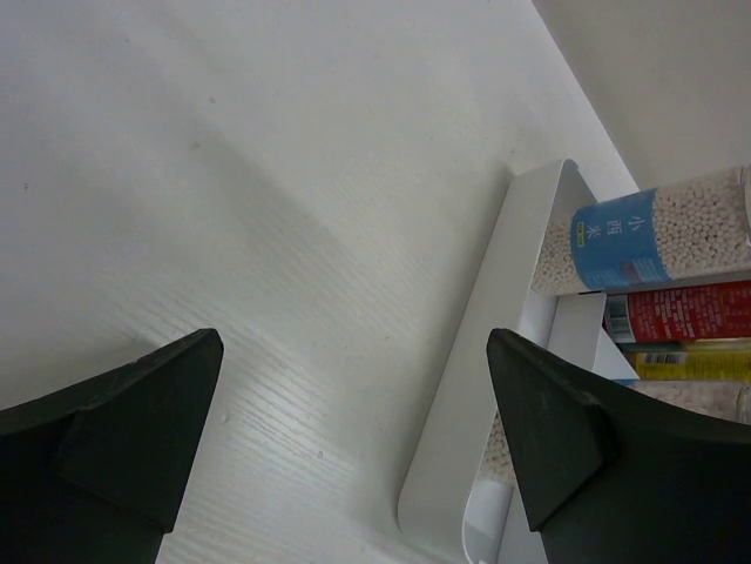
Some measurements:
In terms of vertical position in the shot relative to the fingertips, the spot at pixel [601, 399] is further down.
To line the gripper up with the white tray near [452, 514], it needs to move 0.04m to the right.
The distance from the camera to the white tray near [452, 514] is 0.20m.
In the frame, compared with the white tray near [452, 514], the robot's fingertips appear higher.
